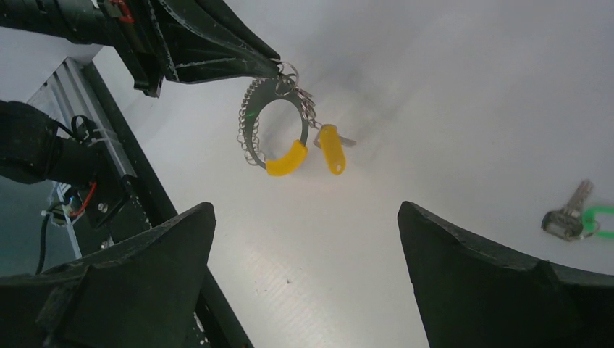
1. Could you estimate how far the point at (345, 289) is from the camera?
29.3 cm
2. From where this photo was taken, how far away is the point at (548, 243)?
24.4 cm
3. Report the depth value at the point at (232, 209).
36.8 cm
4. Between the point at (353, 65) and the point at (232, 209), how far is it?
22.0 cm
